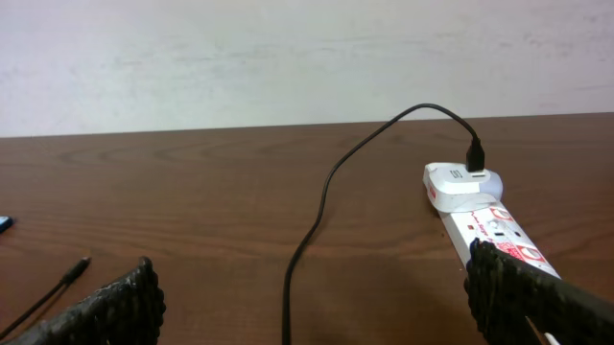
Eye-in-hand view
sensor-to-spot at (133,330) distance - 3 inches
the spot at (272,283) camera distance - 12 inches
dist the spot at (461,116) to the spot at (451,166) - 12 inches
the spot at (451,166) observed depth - 13 inches
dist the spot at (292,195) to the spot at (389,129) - 10 inches
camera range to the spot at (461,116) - 23 inches
